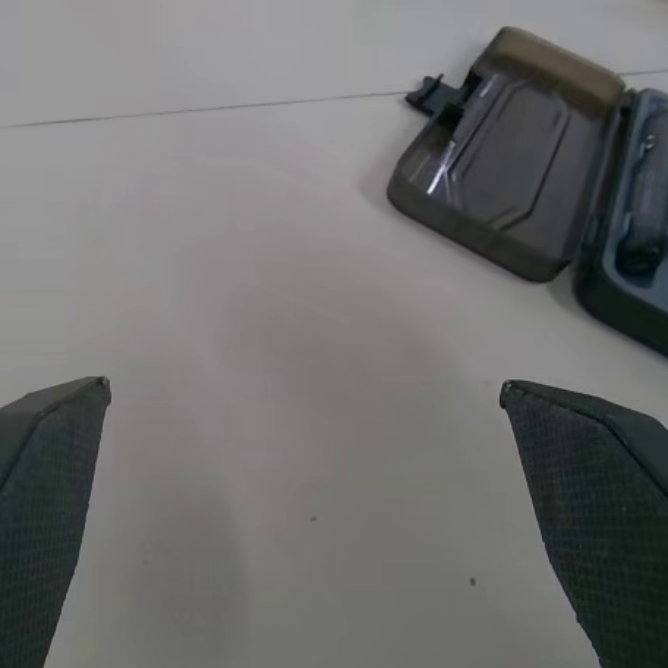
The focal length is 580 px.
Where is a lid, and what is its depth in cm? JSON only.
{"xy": [498, 175], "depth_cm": 25.1}
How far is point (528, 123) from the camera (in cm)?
28.6
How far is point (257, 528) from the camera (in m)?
0.140
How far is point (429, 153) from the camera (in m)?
0.254
